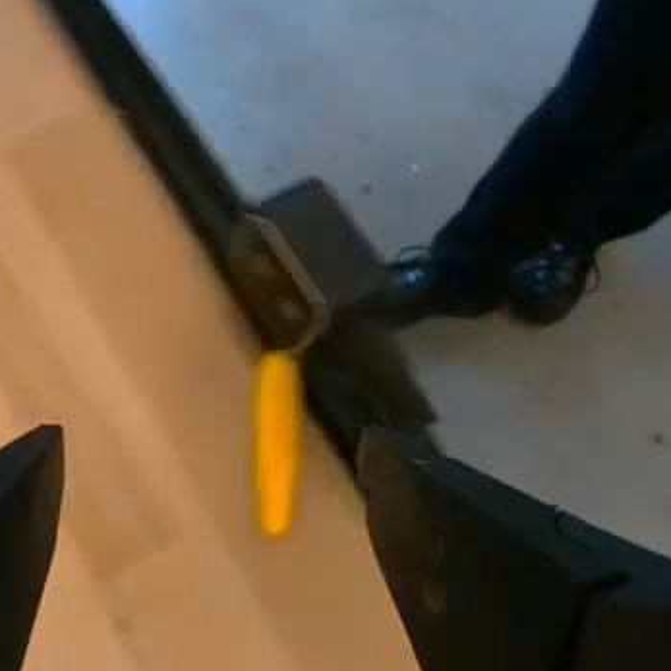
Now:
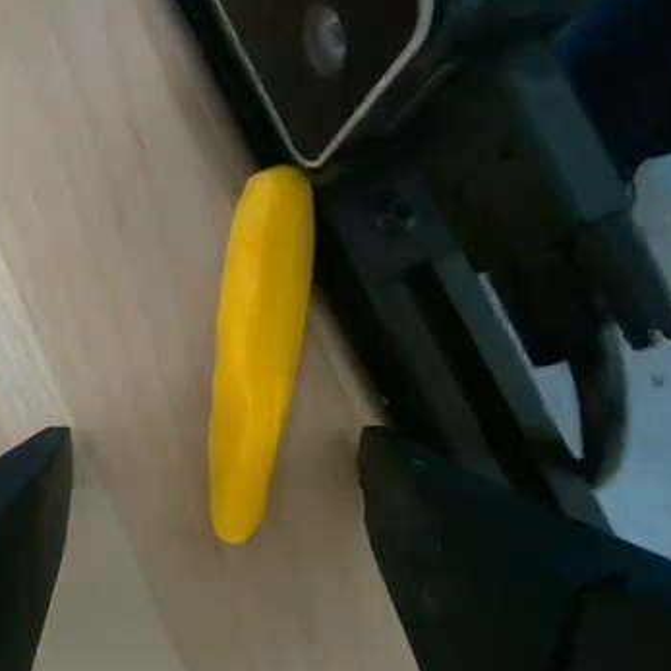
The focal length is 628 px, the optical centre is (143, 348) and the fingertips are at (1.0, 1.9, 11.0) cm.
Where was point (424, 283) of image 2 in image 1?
[361, 402]
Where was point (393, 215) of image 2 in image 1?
[340, 370]
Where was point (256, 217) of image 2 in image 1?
[270, 375]
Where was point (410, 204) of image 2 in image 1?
[347, 365]
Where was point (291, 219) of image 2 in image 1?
[292, 378]
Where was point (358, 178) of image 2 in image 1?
[319, 354]
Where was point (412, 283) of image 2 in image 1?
[355, 402]
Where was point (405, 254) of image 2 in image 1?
[347, 389]
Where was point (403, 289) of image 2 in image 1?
[351, 405]
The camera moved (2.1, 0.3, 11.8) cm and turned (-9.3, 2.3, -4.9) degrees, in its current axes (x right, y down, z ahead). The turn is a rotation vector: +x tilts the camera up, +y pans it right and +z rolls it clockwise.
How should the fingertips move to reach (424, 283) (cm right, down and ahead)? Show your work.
Match in image 1: (361, 402)
Lens distortion: small
Without the rotation = (361, 402) rotated by (9.3, -2.3, 4.9) degrees = (332, 317)
Shift in x = 332 - 424 = -92 px
Pixels from centre = 332 - 143 = 189 px
Depth = (focal length * move right - pixels from centre * move ahead) / shift = (628 * 2.1 - 189 * 11.8) / (-92) = (1318.8 - 2230.2) / (-92) = -911.4 / (-92) = 9.9 cm
Right of the camera = (x - centre x) * depth / focal length = (424 - 143) * 9.9 / 628 = 4.4 cm
Down from the camera = (y - centre y) * depth / focal length = (283 - 348) * 9.9 / 628 = -1.0 cm
From the fingertips = (right, down, depth) - fingertips = (4.4, -1.0, 9.9) - (1.0, 1.9, 11.0) = (3.4, -2.9, -1.1) cm
Would the fingertips close on that exact spot? no
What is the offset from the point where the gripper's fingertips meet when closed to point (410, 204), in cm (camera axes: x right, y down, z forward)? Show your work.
Match in image 1: (347, 365)
Lens distortion: small
Without the rotation = (347, 365) rotated by (9.3, -2.3, 4.9) degrees = (323, 279)
Shift in x = 323 - 410 = -87 px
Pixels from centre = 323 - 143 = 180 px
Depth = (focal length * move right - pixels from centre * move ahead) / shift = (628 * 2.1 - 180 * 11.8) / (-87) = (1318.8 - 2124) / (-87) = -805.2 / (-87) = 9.3 cm
Right of the camera = (x - centre x) * depth / focal length = (410 - 143) * 9.3 / 628 = 4.0 cm
Down from the camera = (y - centre y) * depth / focal length = (204 - 348) * 9.3 / 628 = -2.1 cm
From the fingertips = (right, down, depth) - fingertips = (4.0, -2.1, 9.3) - (1.0, 1.9, 11.0) = (3.0, -4.0, -1.7) cm
Would the fingertips close on that exact spot? no
